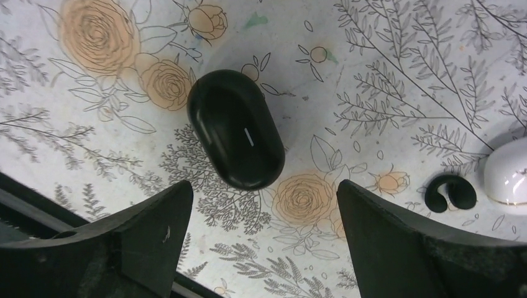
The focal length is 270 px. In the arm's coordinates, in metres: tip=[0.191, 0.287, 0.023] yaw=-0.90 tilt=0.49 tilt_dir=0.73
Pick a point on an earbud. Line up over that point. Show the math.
Earbud: at (460, 189)
Spot straight below the gripper: (264, 185)
Error right in the image ≈ 0.115 m
Error up in the image ≈ -0.007 m
Image right, in the arm's axes = (cos(yaw), sin(yaw)) = (cos(-0.90), sin(-0.90)) = (0.622, -0.783)
Image up, in the arm's axes = (-sin(yaw), cos(yaw)) = (0.783, 0.622)
Move = error right × image right + error up × image up = 0.115 × (0.622, -0.783) + (-0.007) × (0.783, 0.622) = (0.066, -0.094) m
Target = tip + move = (0.191, 0.287) + (0.066, -0.094) = (0.257, 0.193) m
Length of the move = √(0.066² + (-0.094)²) = 0.115 m
Lined up before the move (within 0.02 m)? 0.115 ≥ 0.02, so no
